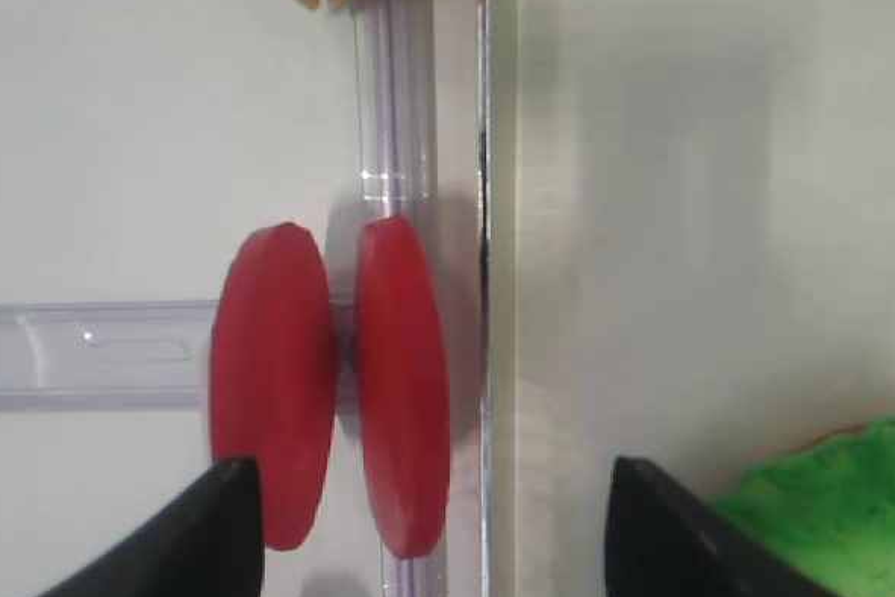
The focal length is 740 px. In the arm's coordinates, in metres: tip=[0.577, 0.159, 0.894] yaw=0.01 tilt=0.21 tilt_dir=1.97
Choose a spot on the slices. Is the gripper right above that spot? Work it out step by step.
Slices: pixel (403, 382)
Where the gripper would land: (443, 424)
Error right in the image: about -0.008 m
Error up in the image: about 0.008 m
Image right, in the arm's axes = (cos(yaw), sin(yaw)) = (cos(0.01), sin(0.01)) = (1.000, 0.010)
Image up, in the arm's axes = (-sin(yaw), cos(yaw)) = (-0.010, 1.000)
Move = error right * image right + error up * image up = -0.008 * (1.000, 0.010) + 0.008 * (-0.010, 1.000) = (-0.008, 0.008) m
Goal = tip + move = (0.577, 0.159) + (-0.008, 0.008) = (0.569, 0.167) m
Length of the move = sqrt((-0.008)^2 + 0.008^2) = 0.011 m
Lined up (within 0.02 m)? 0.011 < 0.02, so yes
